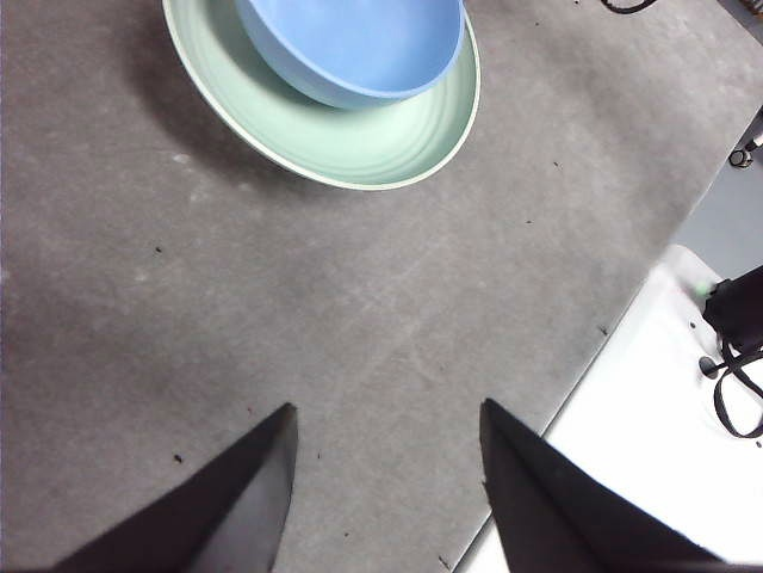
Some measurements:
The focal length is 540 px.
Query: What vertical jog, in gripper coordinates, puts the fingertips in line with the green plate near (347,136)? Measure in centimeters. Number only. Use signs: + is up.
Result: 3.6
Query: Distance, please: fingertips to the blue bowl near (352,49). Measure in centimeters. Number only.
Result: 33.0
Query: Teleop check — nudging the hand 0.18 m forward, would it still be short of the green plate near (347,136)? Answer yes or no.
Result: Yes.
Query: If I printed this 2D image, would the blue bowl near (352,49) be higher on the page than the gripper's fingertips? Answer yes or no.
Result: Yes.
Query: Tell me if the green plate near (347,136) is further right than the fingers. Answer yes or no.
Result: No.
